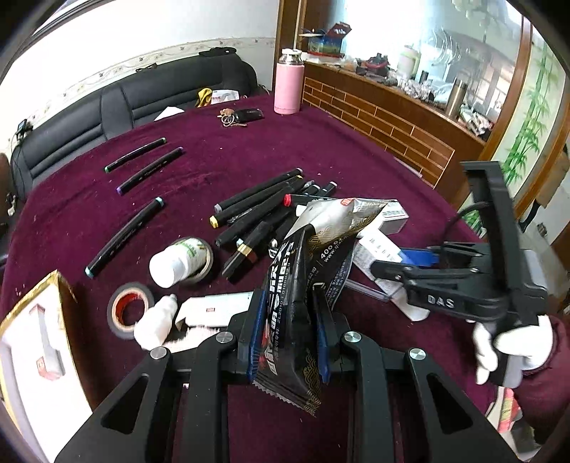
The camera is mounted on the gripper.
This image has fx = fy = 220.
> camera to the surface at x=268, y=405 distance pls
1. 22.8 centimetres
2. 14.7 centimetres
2. 14.7 centimetres
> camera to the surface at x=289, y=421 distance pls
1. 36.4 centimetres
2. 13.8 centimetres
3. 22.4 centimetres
2. 13.8 centimetres
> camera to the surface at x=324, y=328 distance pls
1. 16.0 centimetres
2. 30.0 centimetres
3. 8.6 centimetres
3. 8.6 centimetres
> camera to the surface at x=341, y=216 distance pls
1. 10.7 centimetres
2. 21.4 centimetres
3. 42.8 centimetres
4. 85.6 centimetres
1. 10.7 centimetres
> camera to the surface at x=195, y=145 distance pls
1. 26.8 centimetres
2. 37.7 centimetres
2. 37.7 centimetres
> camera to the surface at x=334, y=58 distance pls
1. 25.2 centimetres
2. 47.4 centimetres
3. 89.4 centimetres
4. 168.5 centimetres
3. 89.4 centimetres
